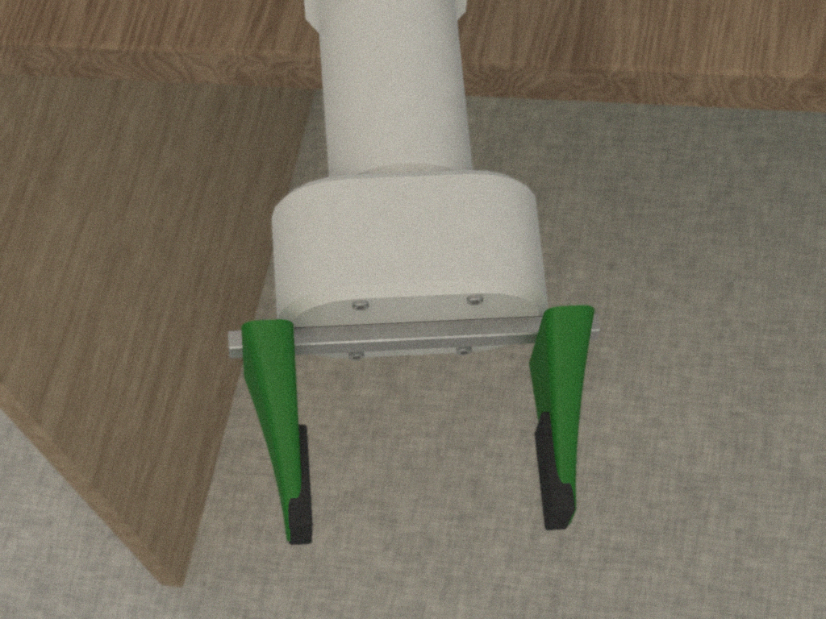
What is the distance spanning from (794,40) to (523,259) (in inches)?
11.86

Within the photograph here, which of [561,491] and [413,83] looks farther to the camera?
[413,83]

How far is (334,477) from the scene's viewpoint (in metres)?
1.642

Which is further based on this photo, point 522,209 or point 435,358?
point 435,358

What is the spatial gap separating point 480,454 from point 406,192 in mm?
1061

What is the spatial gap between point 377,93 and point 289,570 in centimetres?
105.9

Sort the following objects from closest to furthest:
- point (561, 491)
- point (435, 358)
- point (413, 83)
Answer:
point (561, 491)
point (413, 83)
point (435, 358)

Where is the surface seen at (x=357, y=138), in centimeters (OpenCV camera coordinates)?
(-1.7, -5.3, 59.1)

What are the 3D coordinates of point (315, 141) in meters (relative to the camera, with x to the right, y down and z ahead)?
(-0.092, -0.159, 1.817)

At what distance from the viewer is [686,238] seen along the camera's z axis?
1682 mm

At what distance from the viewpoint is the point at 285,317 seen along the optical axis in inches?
22.65

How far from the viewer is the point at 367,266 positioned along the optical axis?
56.5 centimetres

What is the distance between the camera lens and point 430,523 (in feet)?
5.257

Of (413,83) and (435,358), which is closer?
(413,83)

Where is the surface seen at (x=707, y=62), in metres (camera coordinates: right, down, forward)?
(0.127, -0.107, 0.830)

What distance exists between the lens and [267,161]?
5.699ft

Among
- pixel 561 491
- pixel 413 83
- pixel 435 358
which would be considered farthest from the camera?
pixel 435 358

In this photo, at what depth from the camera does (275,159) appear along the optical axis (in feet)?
5.763

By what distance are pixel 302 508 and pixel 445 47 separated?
158 mm

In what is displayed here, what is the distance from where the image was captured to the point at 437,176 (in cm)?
57.9

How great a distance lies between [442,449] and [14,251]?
47.7 cm

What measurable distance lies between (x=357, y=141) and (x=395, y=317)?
0.057 meters

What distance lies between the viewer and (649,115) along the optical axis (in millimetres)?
1751
